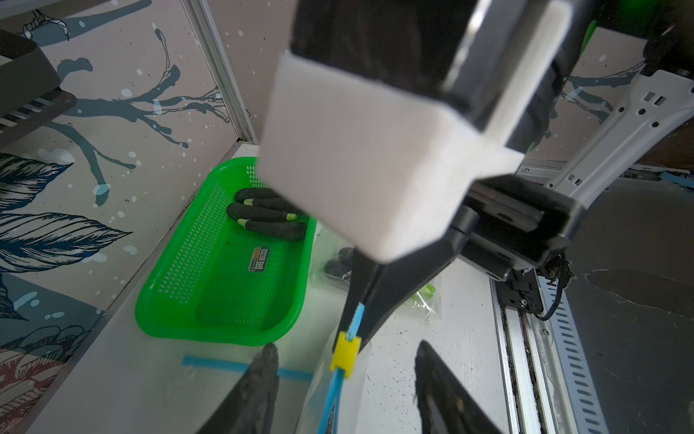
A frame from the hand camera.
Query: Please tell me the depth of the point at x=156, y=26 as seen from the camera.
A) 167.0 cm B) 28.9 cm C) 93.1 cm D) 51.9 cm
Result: D)
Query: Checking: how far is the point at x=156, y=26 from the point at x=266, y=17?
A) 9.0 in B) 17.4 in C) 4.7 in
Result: A)
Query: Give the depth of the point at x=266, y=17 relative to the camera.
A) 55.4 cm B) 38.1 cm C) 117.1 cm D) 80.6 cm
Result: A)
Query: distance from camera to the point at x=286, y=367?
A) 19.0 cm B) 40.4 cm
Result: B)
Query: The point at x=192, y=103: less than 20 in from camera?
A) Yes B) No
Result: B)
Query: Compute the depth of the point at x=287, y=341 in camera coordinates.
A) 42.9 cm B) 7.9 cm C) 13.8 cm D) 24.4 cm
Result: A)
